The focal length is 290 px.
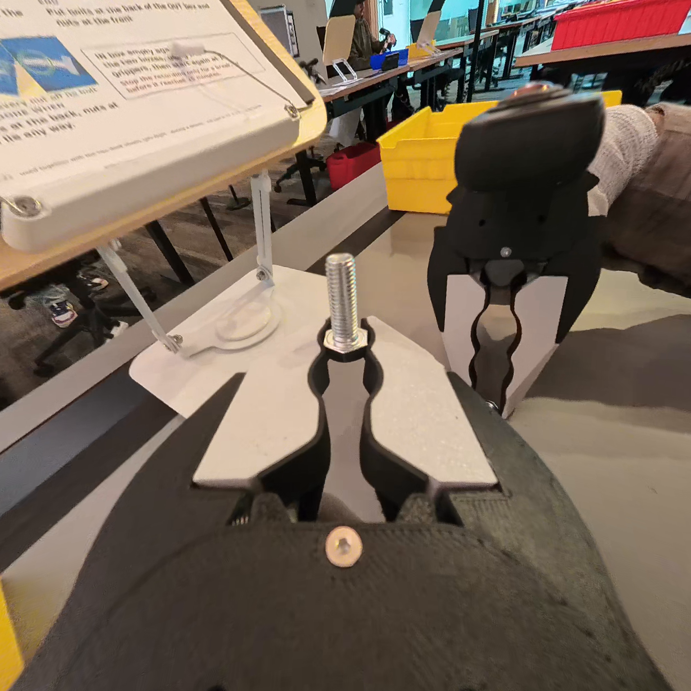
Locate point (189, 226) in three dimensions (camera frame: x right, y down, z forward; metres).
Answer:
(-1.423, -1.091, 2.651)

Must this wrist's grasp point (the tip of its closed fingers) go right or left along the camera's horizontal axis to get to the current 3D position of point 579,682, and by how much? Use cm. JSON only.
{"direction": "right", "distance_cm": 2.9}

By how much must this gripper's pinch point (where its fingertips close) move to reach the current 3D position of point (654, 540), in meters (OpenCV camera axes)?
(0.166, 0.115, 0.014)

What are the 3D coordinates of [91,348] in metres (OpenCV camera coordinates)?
(-1.364, 0.016, 1.558)

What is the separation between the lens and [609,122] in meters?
0.175

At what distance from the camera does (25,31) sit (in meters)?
0.173

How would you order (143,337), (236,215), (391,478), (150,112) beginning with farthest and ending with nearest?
(236,215) > (143,337) > (150,112) > (391,478)

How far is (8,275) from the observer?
5.72 inches

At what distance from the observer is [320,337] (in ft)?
0.365

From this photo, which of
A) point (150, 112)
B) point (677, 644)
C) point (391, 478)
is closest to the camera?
point (391, 478)

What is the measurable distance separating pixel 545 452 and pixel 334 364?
0.571ft

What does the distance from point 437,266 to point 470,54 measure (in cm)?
495.8

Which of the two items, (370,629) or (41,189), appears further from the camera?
(41,189)

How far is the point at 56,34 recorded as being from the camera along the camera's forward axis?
0.181 metres

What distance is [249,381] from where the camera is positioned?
90 millimetres

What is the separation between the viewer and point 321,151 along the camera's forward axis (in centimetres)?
377.5

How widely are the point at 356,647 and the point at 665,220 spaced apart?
0.279m

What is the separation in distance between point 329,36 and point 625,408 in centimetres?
274.6

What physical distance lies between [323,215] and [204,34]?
0.302 m

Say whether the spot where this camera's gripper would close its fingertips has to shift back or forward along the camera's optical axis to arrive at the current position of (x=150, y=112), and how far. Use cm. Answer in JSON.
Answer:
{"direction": "forward", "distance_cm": 5.3}

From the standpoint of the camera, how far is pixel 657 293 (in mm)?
273

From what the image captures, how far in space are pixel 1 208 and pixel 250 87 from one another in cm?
20.0

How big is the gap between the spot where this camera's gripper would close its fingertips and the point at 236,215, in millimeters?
2972

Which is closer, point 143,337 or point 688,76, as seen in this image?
point 143,337

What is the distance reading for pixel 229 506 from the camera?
0.191 feet

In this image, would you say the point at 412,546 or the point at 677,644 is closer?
the point at 412,546

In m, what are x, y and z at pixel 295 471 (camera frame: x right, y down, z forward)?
(-0.012, 0.029, 0.068)
